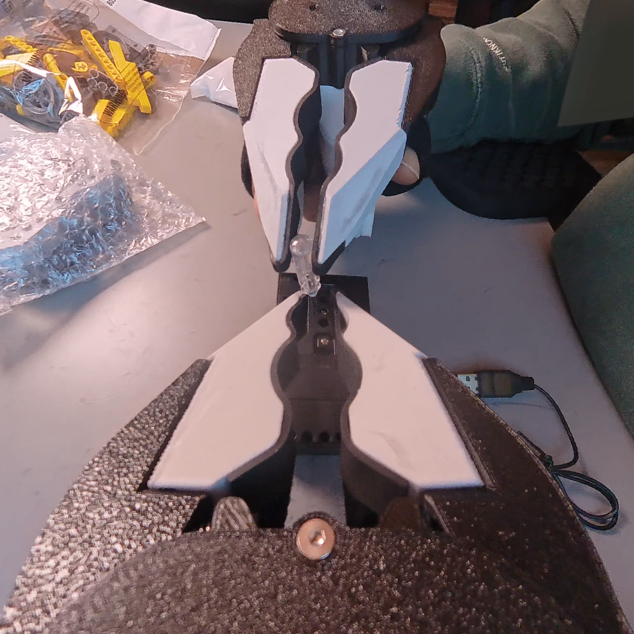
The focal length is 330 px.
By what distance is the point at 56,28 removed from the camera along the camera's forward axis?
314mm

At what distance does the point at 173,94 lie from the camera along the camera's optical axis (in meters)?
0.346

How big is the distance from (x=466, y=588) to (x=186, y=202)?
0.942 ft

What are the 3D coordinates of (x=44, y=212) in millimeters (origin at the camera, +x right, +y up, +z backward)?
(-160, 61, -201)

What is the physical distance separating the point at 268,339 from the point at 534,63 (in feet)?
1.069

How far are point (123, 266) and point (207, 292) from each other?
6.2 cm

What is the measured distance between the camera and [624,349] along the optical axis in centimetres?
19.9

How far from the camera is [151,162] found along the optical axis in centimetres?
29.2

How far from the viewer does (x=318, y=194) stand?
0.594 ft

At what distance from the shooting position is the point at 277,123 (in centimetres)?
13.5

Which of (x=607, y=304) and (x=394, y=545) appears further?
(x=607, y=304)

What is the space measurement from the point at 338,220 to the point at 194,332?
12.8cm

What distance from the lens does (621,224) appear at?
0.683 feet

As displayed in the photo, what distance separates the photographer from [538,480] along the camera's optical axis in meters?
0.062

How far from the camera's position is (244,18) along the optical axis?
1.566 feet

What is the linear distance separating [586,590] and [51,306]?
0.265 m

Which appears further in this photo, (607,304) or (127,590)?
(607,304)

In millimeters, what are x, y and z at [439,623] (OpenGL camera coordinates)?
(16, -41, -41)

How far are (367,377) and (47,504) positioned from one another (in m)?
0.167

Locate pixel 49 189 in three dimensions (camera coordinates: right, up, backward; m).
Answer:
(-0.163, 0.077, -0.209)
